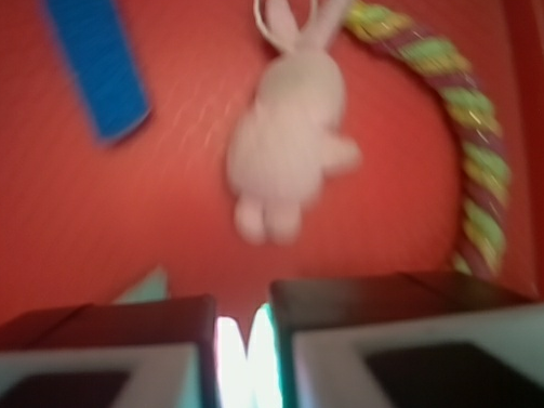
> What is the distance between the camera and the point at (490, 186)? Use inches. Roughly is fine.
6 inches
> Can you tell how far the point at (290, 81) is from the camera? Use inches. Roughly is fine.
5 inches
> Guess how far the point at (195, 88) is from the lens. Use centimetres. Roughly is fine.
16 centimetres
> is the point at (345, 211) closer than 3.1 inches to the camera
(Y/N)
N
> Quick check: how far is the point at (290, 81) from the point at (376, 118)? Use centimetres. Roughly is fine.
6 centimetres
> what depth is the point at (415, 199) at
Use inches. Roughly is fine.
7 inches
